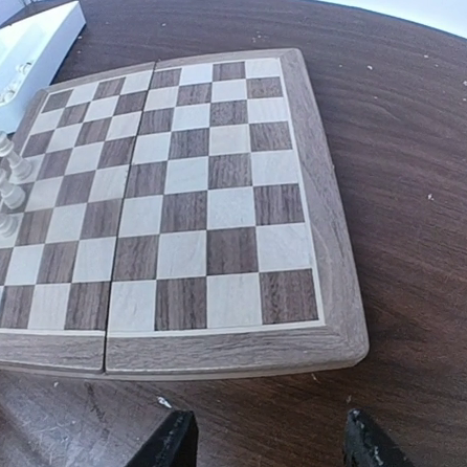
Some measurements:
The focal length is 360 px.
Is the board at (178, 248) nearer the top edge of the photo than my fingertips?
Yes
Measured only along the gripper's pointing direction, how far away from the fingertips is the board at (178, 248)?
12.5 centimeters
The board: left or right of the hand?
Left
